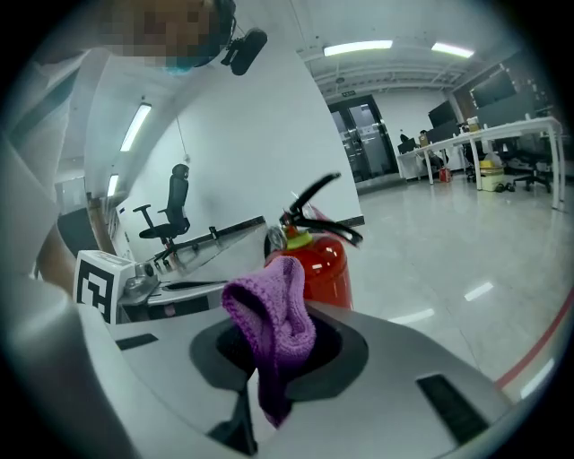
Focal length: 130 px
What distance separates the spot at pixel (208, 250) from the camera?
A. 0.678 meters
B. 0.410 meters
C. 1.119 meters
C
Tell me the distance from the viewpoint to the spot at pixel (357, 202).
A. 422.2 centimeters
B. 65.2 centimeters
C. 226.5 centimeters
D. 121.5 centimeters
D
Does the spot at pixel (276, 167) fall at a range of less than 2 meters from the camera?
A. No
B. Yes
B
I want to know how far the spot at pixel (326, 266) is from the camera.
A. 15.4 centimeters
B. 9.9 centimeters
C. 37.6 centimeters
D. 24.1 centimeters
A
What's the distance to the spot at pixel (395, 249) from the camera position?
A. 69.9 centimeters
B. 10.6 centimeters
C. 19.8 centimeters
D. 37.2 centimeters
A
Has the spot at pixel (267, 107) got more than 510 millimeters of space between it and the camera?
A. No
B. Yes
B
